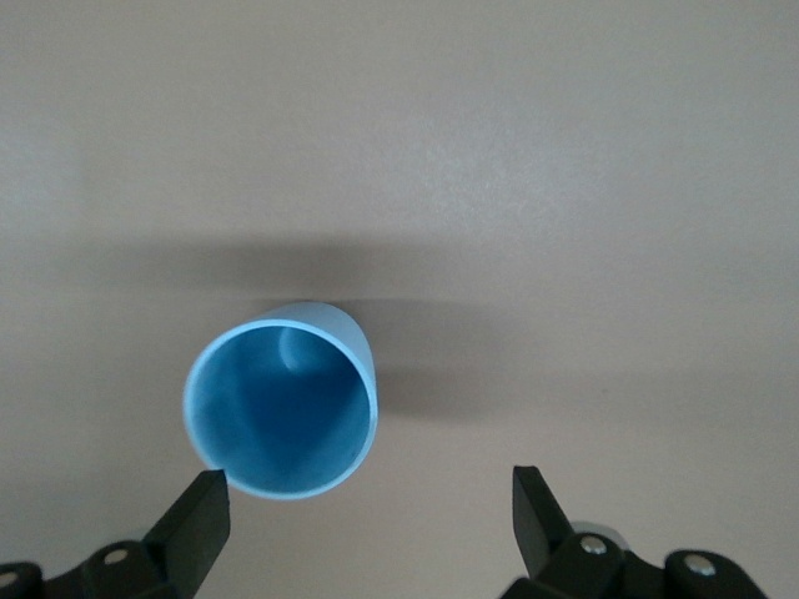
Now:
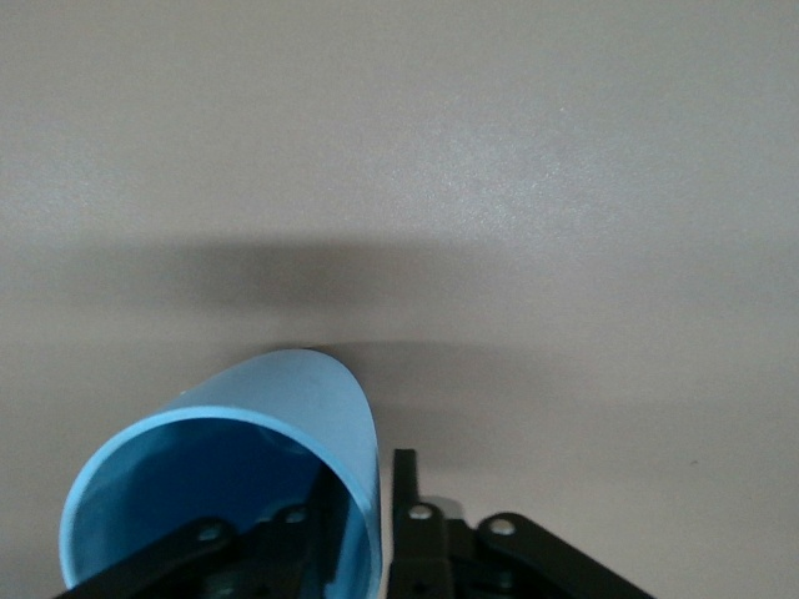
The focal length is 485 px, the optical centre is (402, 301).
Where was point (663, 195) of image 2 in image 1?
[581, 193]
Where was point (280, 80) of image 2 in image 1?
[303, 107]
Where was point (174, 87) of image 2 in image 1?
[226, 112]
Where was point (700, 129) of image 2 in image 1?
[607, 146]
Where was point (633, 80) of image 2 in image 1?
[558, 110]
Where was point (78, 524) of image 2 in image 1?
[192, 395]
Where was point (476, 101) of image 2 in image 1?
[445, 124]
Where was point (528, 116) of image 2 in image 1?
[483, 135]
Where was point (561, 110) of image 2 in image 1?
[506, 131]
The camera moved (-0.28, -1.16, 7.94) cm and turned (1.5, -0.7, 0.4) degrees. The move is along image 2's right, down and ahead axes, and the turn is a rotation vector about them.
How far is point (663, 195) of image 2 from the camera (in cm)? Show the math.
Same point in image 1: (581, 193)
Lens distortion: small
Without the rotation = (581, 193) rotated by (-1.5, 0.7, -0.4) degrees = (586, 205)
Disparity in x = 586 - 663 = -77 px
Pixels from centre = 586 - 402 = 184 px
Depth = (focal length * move right - pixels from centre * move ahead) / disparity = (485 * (-0.28) - 184 * 7.94) / (-77) = (-135.8 - 1460.96) / (-77) = -1596.76 / (-77) = 20.7 cm
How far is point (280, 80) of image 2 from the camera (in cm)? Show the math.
Same point in image 1: (303, 107)
Lens distortion: small
Without the rotation = (303, 107) rotated by (-1.5, 0.7, -0.4) degrees = (309, 123)
Disparity in y = 123 - 80 = 43 px
Pixels from centre = 123 - 301 = -178 px
Depth = (focal length * move down - pixels from centre * move ahead) / disparity = (485 * (-1.16) - (-178) * 7.94) / 43 = (-562.6 - (-1413.32)) / 43 = 850.72 / 43 = 19.8 cm
